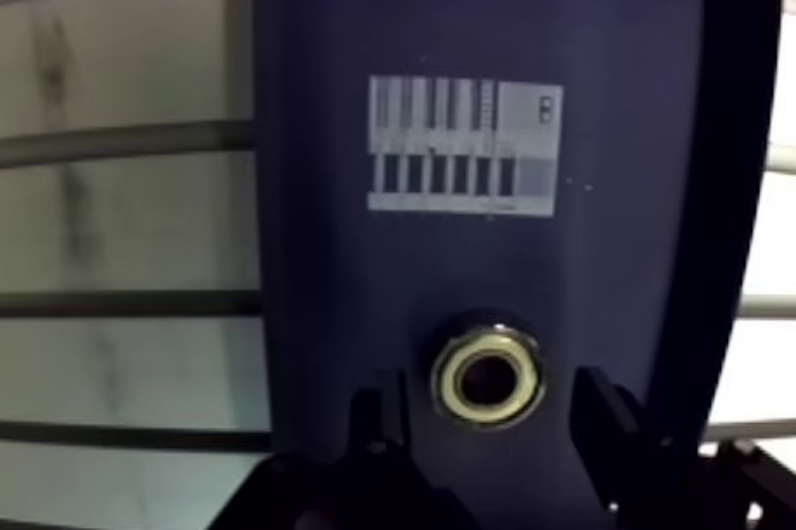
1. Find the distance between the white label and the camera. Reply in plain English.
Estimated at 0.166 m.
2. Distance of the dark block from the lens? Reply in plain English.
0.176 m.
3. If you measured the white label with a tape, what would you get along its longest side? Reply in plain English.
Around 0.051 m, longest side.
